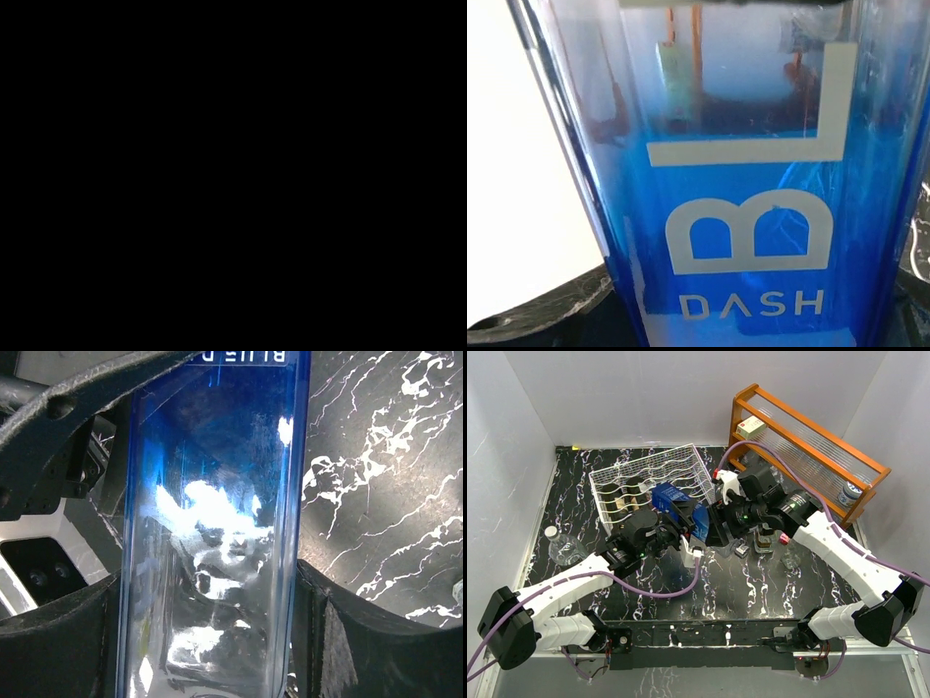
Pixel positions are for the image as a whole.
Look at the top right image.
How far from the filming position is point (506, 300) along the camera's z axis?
0.614 meters

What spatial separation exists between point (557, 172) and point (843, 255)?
0.602 metres

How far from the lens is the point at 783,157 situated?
0.066m

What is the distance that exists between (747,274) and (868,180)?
2.9 centimetres

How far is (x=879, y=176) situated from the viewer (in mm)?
67

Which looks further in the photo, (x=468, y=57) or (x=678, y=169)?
(x=468, y=57)

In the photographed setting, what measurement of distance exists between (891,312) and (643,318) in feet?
0.182

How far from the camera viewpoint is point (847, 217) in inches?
2.81

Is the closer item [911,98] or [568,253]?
[911,98]

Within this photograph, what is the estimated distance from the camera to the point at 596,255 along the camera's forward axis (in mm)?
625

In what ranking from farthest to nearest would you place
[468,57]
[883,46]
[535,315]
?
[468,57] > [535,315] > [883,46]

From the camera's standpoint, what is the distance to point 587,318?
0.085 m

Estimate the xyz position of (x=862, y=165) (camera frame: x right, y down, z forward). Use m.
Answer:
(0.027, -0.001, 0.066)

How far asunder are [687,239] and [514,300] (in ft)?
2.010

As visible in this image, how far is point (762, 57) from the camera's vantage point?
0.193ft

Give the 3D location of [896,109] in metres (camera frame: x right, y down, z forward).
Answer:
(0.030, -0.010, 0.061)

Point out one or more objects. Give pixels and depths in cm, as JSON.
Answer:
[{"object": "bottle", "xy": [747, 249], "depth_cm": 7.6}]

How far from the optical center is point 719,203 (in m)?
0.071
